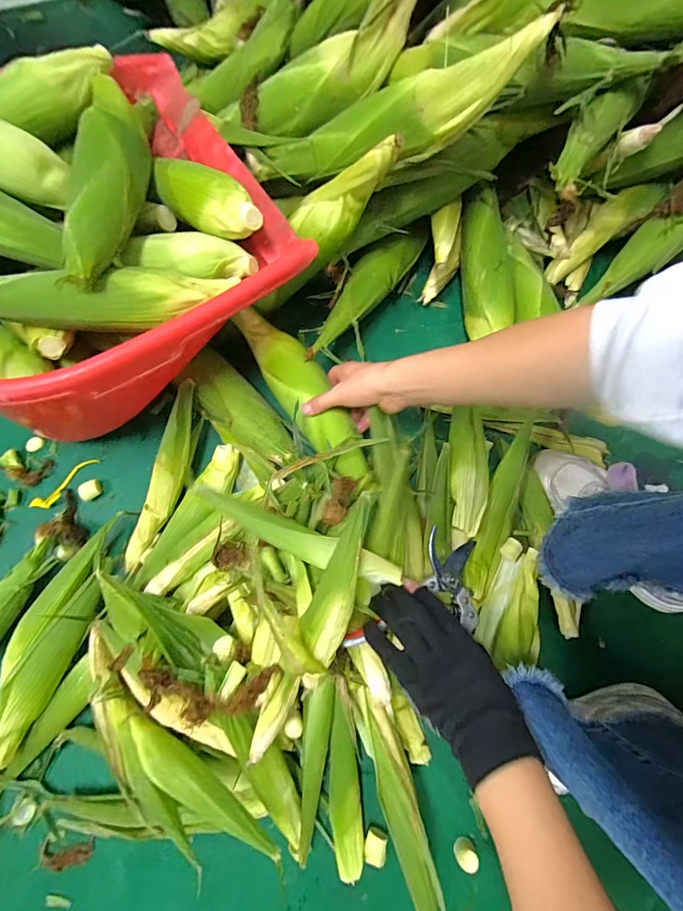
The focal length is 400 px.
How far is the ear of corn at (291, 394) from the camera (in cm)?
51.7
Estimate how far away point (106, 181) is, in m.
0.41
